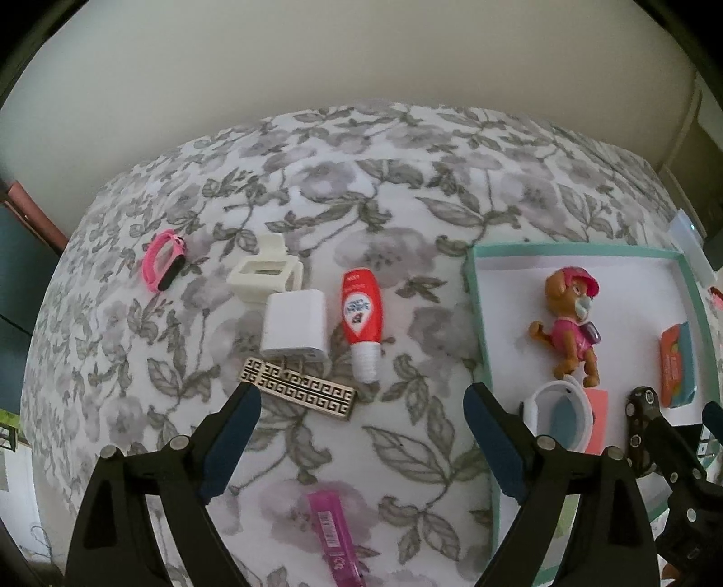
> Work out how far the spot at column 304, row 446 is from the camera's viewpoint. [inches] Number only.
6.4
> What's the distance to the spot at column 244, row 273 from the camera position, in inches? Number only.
7.6
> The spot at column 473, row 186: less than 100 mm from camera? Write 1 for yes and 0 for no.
0
